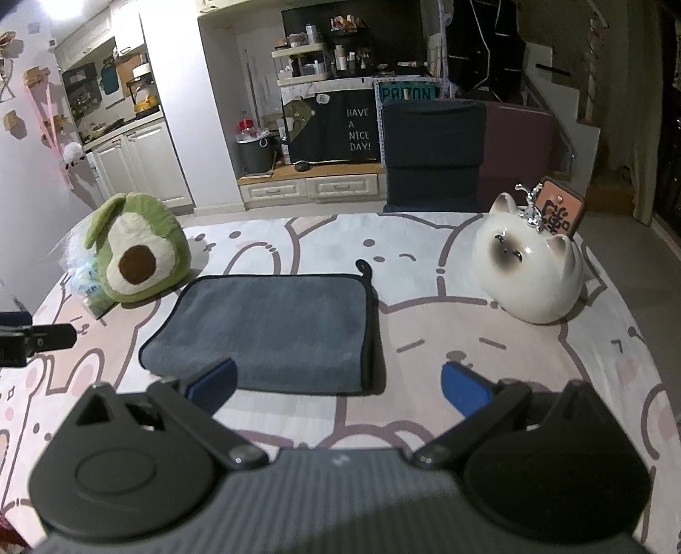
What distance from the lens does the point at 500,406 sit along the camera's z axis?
0.072 m

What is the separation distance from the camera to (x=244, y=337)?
0.387m

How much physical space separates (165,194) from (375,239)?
7.969 feet

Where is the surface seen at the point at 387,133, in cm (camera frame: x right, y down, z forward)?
(16.9, -54.7, 100.8)

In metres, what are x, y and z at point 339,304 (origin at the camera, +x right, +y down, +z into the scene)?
(0.000, 0.020, 0.414)

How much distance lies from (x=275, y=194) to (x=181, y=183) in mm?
814

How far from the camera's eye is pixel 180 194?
2282 millimetres

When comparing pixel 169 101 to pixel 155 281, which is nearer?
pixel 155 281

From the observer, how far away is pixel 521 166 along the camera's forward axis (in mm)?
1563

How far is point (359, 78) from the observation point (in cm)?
162.1

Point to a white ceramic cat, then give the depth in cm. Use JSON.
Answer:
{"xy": [530, 273], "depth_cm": 32.5}

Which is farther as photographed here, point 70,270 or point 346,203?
point 346,203

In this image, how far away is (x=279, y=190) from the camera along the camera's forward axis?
2.164 metres

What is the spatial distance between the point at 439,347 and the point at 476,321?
2.60 inches

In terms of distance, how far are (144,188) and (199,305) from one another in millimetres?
2484

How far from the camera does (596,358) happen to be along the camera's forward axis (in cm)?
30.0

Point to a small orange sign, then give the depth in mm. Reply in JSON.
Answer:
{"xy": [558, 213], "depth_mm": 327}

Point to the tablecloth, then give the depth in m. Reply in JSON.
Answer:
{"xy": [490, 341], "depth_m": 0.353}

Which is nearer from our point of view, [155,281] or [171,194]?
[155,281]

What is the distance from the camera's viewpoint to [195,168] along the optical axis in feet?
6.834
